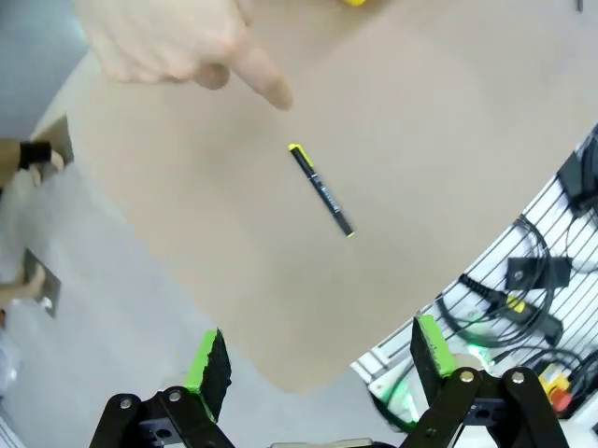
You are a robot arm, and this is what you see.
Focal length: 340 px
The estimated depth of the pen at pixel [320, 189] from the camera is 40.7 cm.
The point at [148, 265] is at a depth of 143.0 cm.
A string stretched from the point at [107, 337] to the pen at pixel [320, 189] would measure 163.6 cm.
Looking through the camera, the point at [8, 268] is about 162.5 cm away.
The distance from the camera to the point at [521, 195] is 37.4 cm.
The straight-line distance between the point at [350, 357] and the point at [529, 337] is 35.8 cm.
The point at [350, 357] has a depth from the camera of 42.9 cm.
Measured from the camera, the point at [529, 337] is 49.2 cm away.
